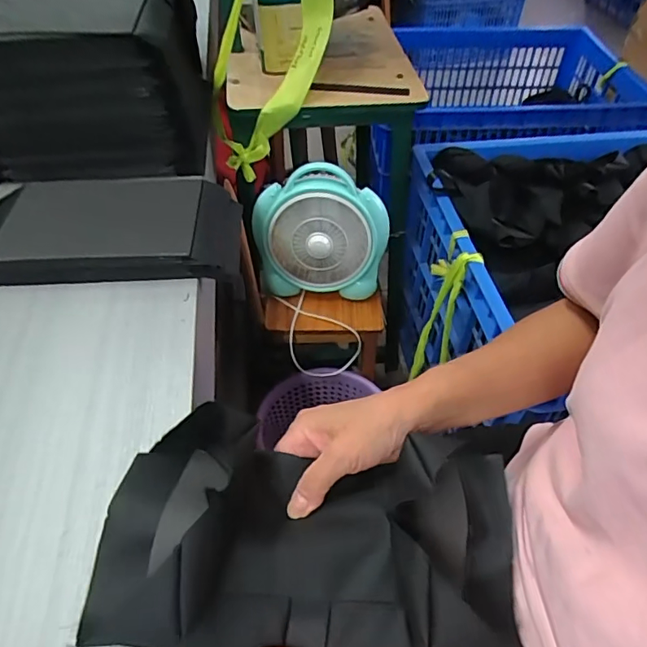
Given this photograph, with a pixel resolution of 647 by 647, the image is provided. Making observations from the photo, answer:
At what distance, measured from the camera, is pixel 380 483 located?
372 mm

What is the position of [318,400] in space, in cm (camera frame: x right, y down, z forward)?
(-0.9, 16.5, 105.4)

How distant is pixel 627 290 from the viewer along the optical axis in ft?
0.873

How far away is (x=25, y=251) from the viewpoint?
0.708 meters

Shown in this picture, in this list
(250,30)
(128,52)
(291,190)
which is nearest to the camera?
(128,52)

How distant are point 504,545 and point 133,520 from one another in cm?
26.9

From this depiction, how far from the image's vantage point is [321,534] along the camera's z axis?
1.140ft

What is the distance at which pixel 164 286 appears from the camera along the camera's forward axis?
57.2cm

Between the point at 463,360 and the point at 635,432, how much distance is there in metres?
0.176

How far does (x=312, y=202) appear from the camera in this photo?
884mm

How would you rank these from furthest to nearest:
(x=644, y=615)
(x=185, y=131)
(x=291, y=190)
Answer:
1. (x=291, y=190)
2. (x=185, y=131)
3. (x=644, y=615)

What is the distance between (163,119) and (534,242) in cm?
64.4

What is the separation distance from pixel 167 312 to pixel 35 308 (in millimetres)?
145

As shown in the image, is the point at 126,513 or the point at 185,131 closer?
the point at 126,513

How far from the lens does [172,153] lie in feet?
2.288

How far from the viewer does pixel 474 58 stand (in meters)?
1.853

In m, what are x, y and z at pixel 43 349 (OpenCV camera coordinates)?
(-0.287, 0.029, 0.523)

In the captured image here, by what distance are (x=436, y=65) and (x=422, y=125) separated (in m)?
0.621

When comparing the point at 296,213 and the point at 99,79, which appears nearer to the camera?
the point at 99,79

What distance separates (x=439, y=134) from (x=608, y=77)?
0.691 meters

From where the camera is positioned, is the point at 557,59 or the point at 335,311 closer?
the point at 335,311

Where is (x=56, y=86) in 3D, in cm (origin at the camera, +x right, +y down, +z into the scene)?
(-31.8, -28.0, 62.8)

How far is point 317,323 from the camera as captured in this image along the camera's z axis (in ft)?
3.089
